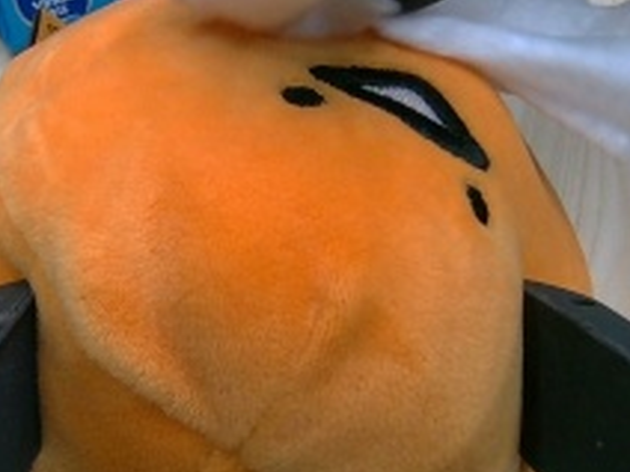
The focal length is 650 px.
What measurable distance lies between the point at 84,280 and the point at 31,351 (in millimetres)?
14

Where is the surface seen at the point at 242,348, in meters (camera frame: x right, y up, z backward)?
(-0.008, -0.012, -0.069)

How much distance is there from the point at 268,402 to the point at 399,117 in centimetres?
4.2

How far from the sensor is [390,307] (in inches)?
2.85

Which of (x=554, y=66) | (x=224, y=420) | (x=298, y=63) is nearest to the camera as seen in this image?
(x=224, y=420)

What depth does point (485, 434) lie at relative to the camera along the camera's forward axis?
79 millimetres

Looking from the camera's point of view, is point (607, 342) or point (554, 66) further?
point (554, 66)

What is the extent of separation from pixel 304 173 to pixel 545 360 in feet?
0.13

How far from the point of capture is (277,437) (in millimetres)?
69

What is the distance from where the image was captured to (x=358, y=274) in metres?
0.07

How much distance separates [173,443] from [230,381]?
0.01m

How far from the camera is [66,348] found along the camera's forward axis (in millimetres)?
72

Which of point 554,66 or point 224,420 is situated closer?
point 224,420

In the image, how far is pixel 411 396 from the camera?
0.236ft

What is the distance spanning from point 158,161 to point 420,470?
46 mm

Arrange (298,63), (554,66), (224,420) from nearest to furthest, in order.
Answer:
(224,420)
(298,63)
(554,66)

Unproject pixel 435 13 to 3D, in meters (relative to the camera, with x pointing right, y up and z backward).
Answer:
(0.017, 0.032, -0.100)

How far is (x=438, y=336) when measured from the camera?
2.92 inches

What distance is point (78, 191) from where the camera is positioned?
0.07m

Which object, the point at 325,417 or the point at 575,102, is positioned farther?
the point at 575,102

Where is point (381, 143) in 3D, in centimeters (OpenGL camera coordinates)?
(0.8, 1.1, -8.3)

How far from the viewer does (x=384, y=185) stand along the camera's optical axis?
0.258 ft

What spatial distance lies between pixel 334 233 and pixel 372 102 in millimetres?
24
